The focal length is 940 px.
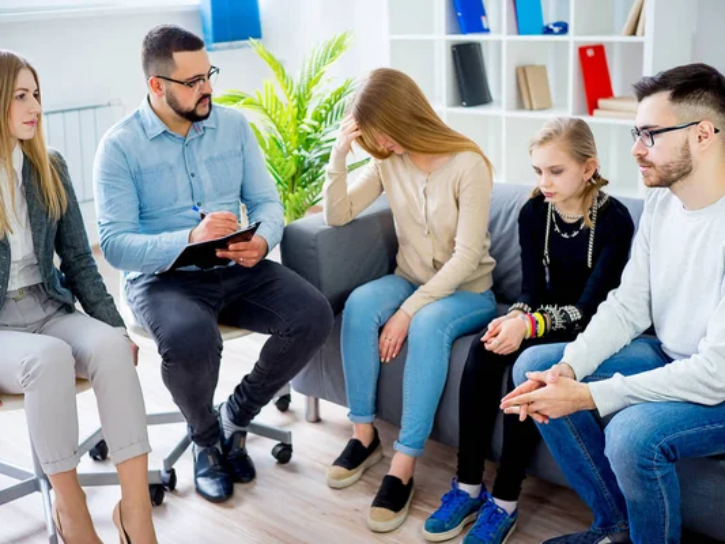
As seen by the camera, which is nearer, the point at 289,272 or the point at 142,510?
the point at 142,510

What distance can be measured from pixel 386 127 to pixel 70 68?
2.51m

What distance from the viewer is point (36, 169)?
2.23m

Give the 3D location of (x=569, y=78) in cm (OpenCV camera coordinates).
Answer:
(87, -82, 394)

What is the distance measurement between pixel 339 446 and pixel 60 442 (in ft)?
2.98

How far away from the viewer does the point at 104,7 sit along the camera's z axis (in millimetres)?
4544

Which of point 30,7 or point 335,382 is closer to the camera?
point 335,382

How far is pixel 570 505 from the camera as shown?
2.33m

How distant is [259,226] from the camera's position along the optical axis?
2.50m

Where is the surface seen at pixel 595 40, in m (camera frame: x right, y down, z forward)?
(0.91, -0.91, 3.67)

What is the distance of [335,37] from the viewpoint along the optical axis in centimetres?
411

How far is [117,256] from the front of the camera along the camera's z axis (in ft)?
7.79

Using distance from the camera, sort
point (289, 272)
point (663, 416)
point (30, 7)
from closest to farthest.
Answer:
point (663, 416) → point (289, 272) → point (30, 7)

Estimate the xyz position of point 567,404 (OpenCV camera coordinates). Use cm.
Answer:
(41, 26, 187)

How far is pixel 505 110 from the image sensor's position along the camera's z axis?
409 cm

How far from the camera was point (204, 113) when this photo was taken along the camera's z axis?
248cm

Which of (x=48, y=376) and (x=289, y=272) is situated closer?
(x=48, y=376)

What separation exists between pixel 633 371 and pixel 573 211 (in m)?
0.48

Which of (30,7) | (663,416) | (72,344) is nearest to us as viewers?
(663,416)

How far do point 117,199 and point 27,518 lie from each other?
845 mm

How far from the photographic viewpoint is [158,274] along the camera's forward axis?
2.46 m

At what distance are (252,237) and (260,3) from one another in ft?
10.2

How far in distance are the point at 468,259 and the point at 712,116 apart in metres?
0.77
